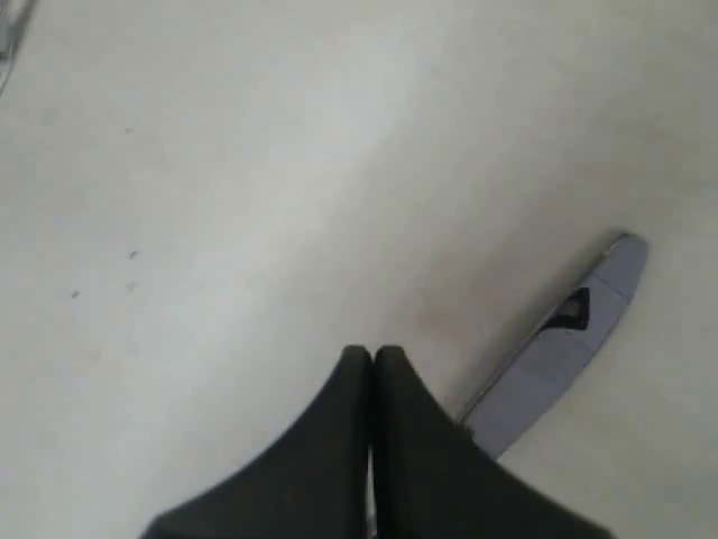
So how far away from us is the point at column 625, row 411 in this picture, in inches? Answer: Approx. 6 in.
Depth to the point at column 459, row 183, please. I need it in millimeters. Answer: Approx. 145 mm.
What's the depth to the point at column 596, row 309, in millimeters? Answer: Approx. 144 mm.
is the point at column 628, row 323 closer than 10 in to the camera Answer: Yes.
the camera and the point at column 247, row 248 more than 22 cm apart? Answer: No.
